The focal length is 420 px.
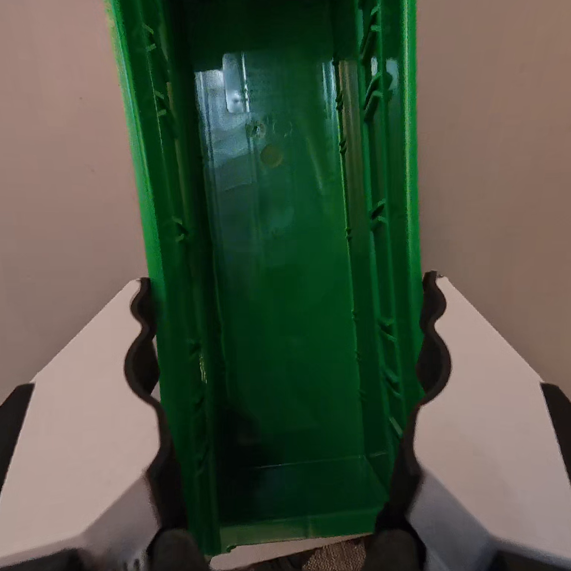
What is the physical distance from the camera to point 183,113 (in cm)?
20.1

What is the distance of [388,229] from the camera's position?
0.532 feet

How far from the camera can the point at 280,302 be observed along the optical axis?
8.62 inches

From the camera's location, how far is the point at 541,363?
0.296 m

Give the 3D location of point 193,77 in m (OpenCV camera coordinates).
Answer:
(-0.050, -0.113, 0.241)

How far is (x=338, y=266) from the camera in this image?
21.9 centimetres

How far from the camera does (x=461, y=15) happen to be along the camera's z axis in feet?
0.952

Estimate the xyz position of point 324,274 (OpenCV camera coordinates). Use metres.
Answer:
(0.021, -0.004, 0.219)

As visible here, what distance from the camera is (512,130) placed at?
0.292 metres

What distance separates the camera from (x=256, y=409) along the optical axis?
0.709 feet

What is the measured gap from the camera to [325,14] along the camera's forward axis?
0.224 meters
